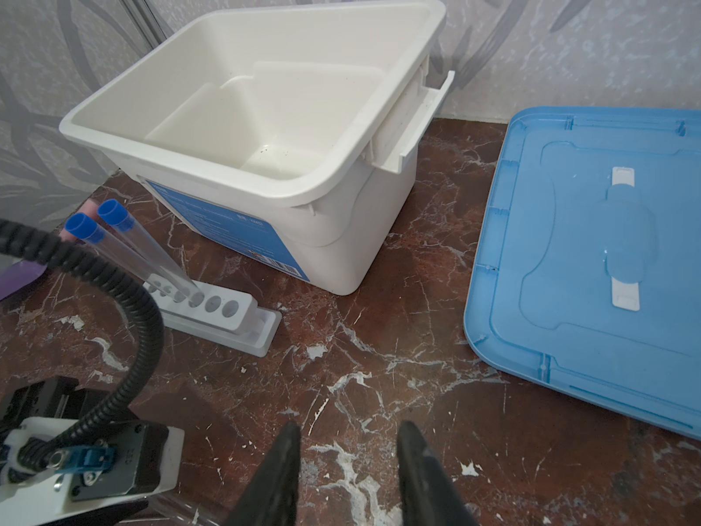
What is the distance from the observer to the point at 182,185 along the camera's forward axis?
0.841 feet

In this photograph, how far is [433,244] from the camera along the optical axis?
335mm

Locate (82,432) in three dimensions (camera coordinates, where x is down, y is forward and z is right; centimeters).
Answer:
(7.6, 13.8, -12.8)

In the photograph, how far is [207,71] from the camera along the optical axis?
396 millimetres

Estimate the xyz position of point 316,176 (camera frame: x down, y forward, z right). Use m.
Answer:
(-0.046, 0.168, -0.019)

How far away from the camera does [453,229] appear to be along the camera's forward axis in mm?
342

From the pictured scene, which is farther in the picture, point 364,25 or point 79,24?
point 79,24

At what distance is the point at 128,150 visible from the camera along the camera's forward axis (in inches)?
9.21

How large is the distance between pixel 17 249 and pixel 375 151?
0.18 meters

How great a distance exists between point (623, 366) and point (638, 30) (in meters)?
0.34

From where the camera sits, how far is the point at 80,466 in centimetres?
13.3

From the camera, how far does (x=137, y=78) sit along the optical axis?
0.33 m

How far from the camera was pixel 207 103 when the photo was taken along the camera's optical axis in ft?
1.32

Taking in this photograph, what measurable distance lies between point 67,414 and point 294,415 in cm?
16.1

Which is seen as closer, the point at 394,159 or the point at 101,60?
the point at 394,159

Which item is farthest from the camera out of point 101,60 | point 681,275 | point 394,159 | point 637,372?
point 101,60

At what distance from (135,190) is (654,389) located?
70.9cm
